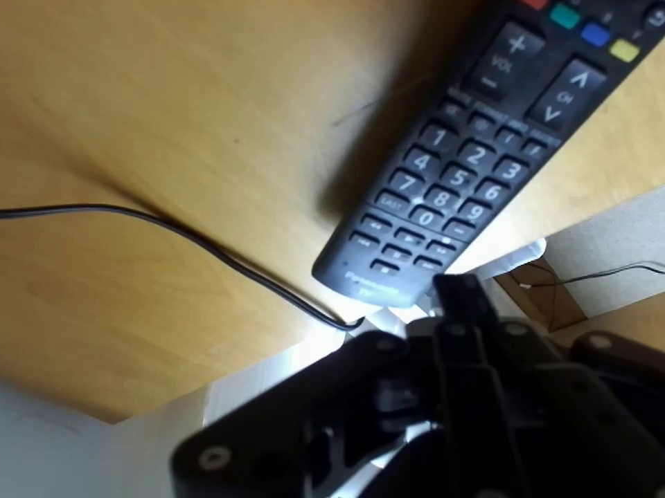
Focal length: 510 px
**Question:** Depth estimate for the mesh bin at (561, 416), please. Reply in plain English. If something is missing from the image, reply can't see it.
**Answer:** can't see it

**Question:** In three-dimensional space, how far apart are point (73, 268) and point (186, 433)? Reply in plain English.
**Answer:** 0.199 m

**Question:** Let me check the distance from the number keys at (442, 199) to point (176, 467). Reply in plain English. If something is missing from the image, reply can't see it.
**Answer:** Looks like 0.129 m.

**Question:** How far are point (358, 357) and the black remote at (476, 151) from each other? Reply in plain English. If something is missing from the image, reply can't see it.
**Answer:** 0.087 m or so.

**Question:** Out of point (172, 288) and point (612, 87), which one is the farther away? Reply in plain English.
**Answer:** Point (172, 288) is further away.

